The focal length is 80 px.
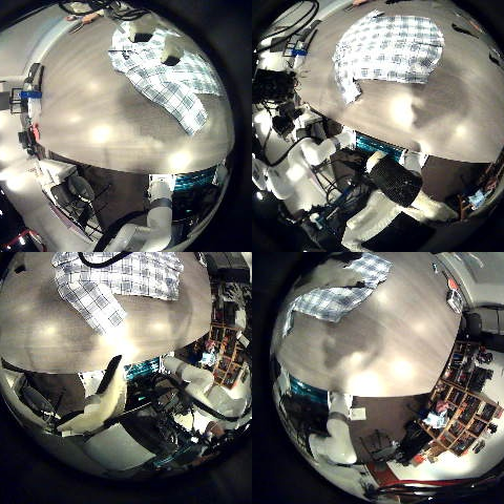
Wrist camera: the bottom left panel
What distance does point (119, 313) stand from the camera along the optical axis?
167 millimetres

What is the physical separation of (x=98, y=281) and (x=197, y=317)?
59.5 centimetres

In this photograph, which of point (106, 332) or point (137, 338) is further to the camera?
point (137, 338)

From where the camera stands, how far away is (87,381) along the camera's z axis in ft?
1.250

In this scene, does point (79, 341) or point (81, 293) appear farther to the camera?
point (79, 341)

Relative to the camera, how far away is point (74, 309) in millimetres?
145

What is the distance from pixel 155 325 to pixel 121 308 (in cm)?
15.9

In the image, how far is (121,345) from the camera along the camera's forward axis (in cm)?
25.7

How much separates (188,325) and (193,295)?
205 mm

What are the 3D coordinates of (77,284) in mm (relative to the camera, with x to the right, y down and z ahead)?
(-148, -212, 89)

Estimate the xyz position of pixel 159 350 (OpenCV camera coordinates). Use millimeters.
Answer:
(154, -115, 326)

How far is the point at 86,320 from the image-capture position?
0.529 feet

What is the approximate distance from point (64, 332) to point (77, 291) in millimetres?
126

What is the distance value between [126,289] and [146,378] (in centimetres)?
49.7

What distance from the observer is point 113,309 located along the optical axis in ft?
0.513

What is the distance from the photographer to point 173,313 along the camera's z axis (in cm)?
22.8

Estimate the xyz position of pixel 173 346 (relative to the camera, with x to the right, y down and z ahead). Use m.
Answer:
(0.245, -0.142, 0.342)

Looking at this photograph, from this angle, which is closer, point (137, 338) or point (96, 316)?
point (96, 316)

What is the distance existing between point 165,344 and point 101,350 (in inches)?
10.96

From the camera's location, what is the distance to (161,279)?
107mm

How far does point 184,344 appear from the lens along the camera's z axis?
0.365 metres
